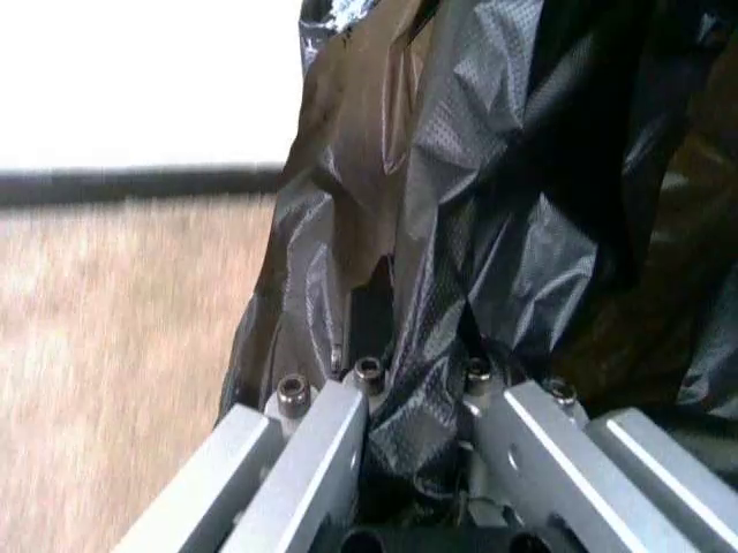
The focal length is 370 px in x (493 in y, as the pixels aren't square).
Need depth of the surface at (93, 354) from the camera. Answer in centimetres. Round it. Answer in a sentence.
The camera sees the surface at (93, 354) at a depth of 42 cm.
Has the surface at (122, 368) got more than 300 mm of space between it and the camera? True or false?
True
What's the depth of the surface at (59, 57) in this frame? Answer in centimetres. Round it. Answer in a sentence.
The depth of the surface at (59, 57) is 38 cm.
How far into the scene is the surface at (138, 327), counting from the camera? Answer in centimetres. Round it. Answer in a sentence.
The surface at (138, 327) lies at roughly 44 cm from the camera.
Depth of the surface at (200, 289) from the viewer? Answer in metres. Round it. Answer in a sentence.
The z-distance from the camera to the surface at (200, 289) is 0.47 m.
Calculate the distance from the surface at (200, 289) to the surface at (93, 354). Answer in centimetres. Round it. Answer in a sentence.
Between the surface at (200, 289) and the surface at (93, 354), the distance is 12 cm.
